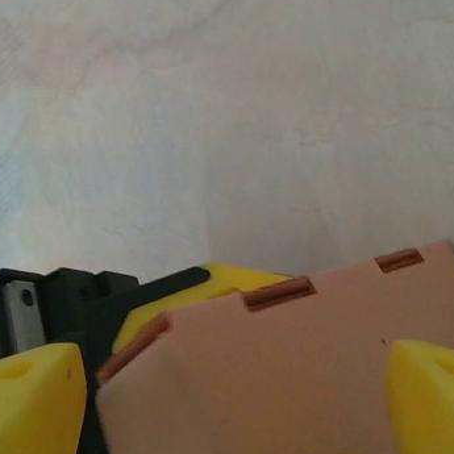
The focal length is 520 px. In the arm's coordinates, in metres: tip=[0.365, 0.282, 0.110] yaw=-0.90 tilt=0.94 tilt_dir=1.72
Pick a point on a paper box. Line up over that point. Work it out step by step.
Paper box: pixel (311, 383)
Spot straight below the gripper: (406, 306)
Gap right in the image ≈ 0.001 m
Gap up in the image ≈ -0.008 m
Image right, in the arm's axes = (cos(yaw), sin(yaw)) = (cos(-0.90), sin(-0.90)) = (0.622, -0.783)
Image up, in the arm's axes = (-sin(yaw), cos(yaw)) = (0.783, 0.622)
Move = gap right × image right + gap up × image up = 0.001 × (0.622, -0.783) + (-0.008) × (0.783, 0.622) = (-0.006, -0.006) m
New position = tip + move = (0.365, 0.282) + (-0.006, -0.006) = (0.359, 0.276) m
Distance to move = √((-0.006)² + (-0.006)²) = 0.008 m
Lined up to begin with (within 0.02 m)? 0.008 < 0.02, so yes
